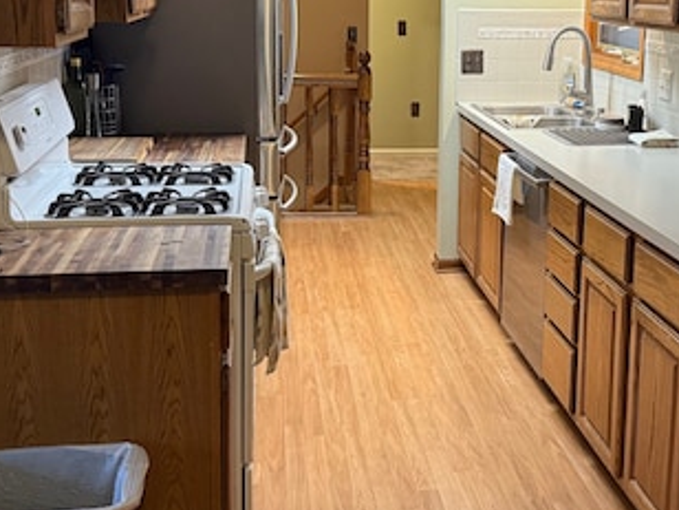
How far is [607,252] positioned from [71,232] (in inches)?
57.5

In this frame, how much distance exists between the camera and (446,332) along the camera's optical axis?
4302 millimetres

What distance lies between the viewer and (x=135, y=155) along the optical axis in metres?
3.41

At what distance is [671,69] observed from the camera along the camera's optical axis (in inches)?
145

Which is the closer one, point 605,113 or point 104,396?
point 104,396

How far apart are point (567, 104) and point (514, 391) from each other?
5.15 feet

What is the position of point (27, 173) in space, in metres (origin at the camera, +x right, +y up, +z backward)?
(-0.83, 0.22, -2.70)

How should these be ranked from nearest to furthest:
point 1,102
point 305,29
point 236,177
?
1. point 1,102
2. point 236,177
3. point 305,29

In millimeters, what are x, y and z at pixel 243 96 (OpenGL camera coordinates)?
(-369, 618, -3799)

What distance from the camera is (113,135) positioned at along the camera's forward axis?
149 inches

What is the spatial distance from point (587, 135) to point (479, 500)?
5.07ft

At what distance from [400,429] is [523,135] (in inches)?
48.8

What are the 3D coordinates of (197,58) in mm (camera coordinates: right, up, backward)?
(-546, 759, -3778)

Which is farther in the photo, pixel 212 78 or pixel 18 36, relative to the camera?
pixel 212 78

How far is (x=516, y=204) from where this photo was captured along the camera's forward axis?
3.73m

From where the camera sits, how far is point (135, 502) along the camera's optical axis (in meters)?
2.01

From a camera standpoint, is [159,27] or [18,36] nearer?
[18,36]

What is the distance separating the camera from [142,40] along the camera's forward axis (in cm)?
375

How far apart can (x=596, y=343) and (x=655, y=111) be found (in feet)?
4.37

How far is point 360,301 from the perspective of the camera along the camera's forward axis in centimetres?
471

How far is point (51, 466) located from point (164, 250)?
50cm

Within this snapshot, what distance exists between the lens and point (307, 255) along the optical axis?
547cm

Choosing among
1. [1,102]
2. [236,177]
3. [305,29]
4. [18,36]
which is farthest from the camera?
[305,29]
